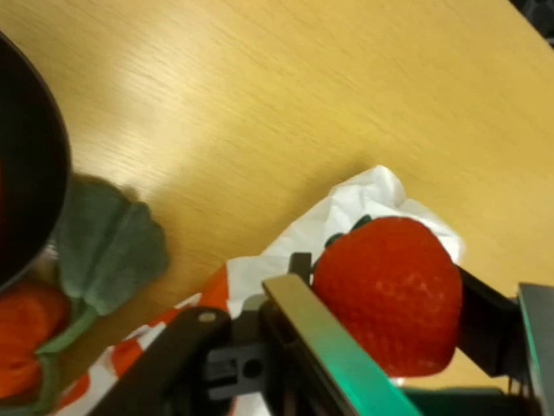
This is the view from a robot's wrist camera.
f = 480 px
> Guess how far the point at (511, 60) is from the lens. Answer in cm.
about 47.4 cm
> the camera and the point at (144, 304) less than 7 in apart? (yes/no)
no
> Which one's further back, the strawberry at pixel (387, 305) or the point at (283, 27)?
the point at (283, 27)
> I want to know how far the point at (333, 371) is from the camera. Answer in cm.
about 8.8 cm
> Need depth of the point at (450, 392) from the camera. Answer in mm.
about 94 mm
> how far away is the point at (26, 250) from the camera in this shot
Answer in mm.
about 278 mm
